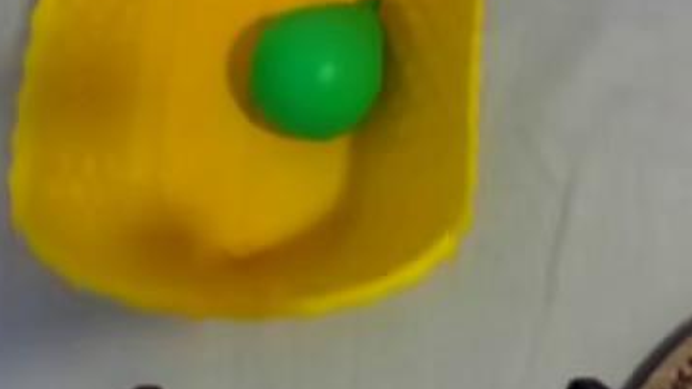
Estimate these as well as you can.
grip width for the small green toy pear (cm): 6.7
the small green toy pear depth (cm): 34.4
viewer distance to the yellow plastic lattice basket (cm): 31.1
